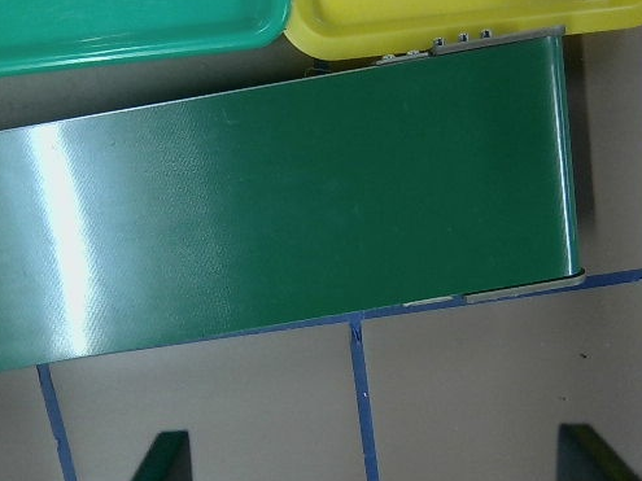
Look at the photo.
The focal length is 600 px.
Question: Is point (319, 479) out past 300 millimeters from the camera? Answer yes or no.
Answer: Yes.

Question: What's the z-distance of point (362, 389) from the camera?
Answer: Approx. 482 millimeters.

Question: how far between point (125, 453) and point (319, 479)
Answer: Approx. 159 millimeters.

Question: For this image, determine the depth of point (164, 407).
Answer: Approx. 483 millimeters.

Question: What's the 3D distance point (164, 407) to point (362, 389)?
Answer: Approx. 158 millimeters.

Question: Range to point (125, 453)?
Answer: Approx. 493 millimeters.

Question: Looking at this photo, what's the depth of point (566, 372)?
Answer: Approx. 482 millimeters.

